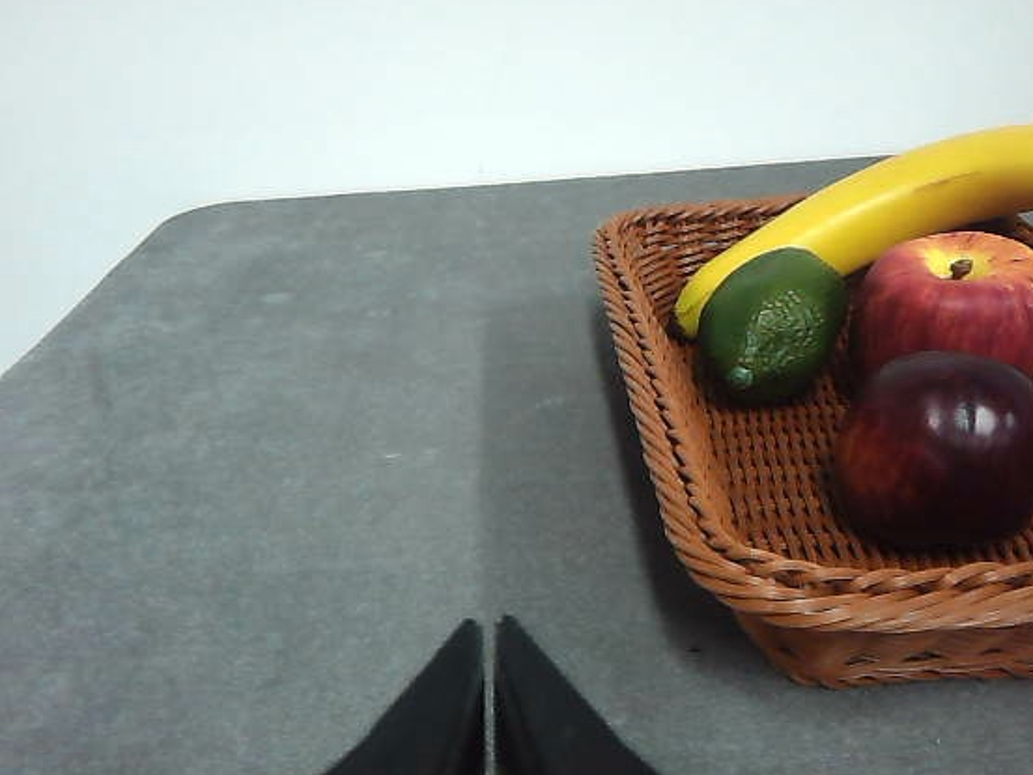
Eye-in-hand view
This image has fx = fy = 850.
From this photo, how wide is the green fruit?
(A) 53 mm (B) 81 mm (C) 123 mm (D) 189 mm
A
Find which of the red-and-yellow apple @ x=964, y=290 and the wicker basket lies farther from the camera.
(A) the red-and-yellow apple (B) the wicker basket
A
